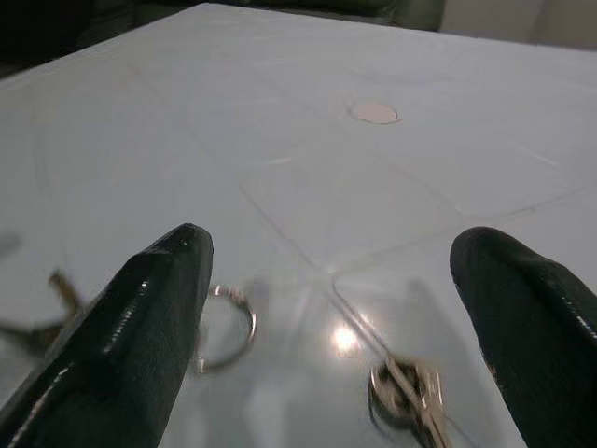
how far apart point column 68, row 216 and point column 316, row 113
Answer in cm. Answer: The distance is about 22.0 centimetres.
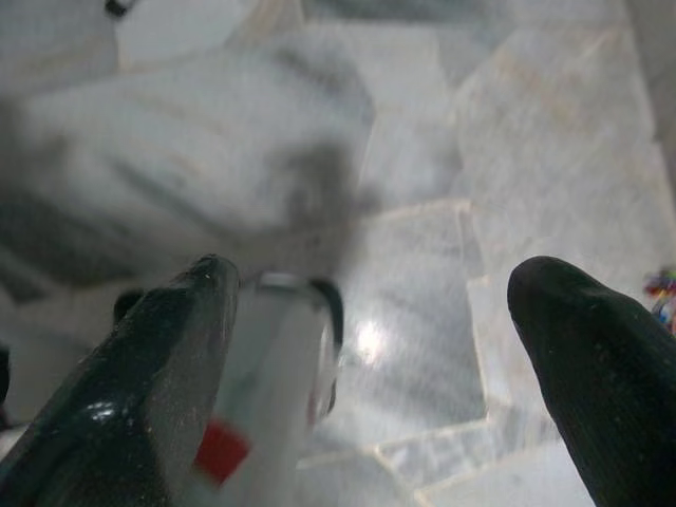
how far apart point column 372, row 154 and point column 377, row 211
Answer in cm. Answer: The distance is about 8.5 centimetres.
